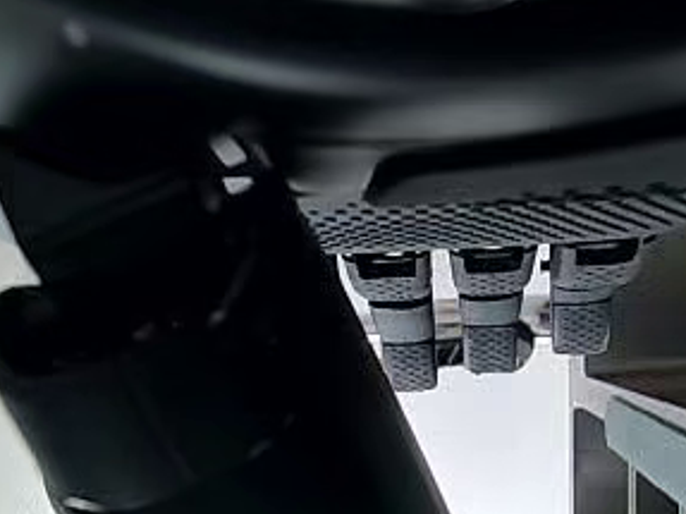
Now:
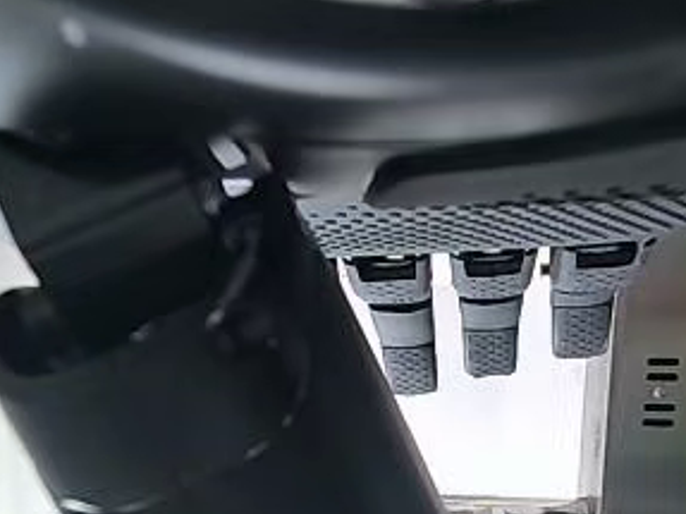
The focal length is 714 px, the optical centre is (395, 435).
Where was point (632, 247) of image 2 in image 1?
on the gripper
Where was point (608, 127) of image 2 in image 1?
on the gripper
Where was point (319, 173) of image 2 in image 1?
on the gripper
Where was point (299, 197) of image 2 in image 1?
on the gripper
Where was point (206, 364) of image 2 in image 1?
on the gripper
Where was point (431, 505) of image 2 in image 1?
on the gripper
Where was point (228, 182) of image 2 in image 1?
on the gripper
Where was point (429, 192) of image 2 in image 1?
on the gripper
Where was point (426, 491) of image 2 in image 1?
on the gripper
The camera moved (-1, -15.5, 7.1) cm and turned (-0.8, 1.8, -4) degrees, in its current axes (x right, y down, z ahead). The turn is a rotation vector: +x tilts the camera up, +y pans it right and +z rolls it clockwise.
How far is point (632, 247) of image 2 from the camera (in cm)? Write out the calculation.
Match in image 1: it moves with the camera, so can't triangulate
Depth by eye ≈ 12.9 cm
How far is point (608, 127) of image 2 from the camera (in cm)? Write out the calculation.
Match in image 1: it moves with the camera, so can't triangulate
Depth by eye ≈ 5.5 cm
